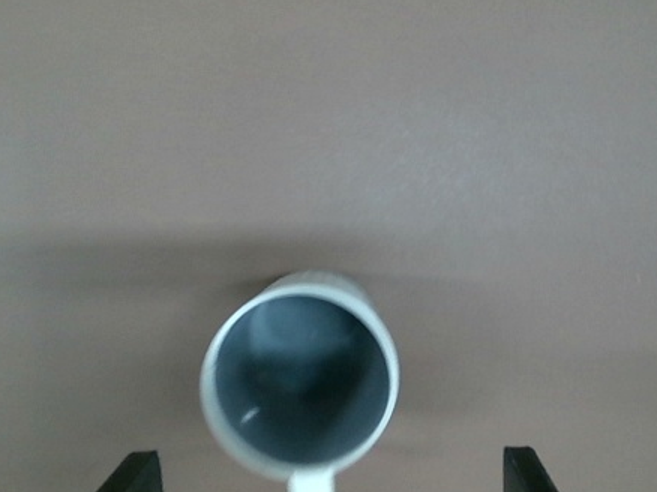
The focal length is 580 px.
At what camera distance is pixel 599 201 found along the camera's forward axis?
33.1 cm

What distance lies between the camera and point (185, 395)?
348 millimetres

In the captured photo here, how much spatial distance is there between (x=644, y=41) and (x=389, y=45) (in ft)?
0.49

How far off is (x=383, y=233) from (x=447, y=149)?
61 millimetres

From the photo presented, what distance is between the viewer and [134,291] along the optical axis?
34.5 centimetres

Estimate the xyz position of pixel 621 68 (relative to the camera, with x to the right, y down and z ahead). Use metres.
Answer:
(0.171, -0.104, 0.325)

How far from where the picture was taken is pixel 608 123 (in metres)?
0.33

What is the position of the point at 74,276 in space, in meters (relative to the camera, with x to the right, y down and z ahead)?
(-0.146, 0.018, 0.345)

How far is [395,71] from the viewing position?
0.33m

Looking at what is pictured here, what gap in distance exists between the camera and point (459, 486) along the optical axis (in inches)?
13.63

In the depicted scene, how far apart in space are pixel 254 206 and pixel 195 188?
35mm

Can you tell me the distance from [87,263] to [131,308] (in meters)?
0.04

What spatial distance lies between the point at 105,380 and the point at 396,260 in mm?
185

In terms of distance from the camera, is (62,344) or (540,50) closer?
(540,50)

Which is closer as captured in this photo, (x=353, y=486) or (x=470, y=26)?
(x=470, y=26)

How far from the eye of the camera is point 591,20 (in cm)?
32.4

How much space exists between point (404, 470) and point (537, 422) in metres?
0.09

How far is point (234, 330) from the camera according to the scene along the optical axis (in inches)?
11.49

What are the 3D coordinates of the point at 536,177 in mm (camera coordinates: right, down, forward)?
(122, -40, 331)

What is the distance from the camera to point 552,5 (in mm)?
324
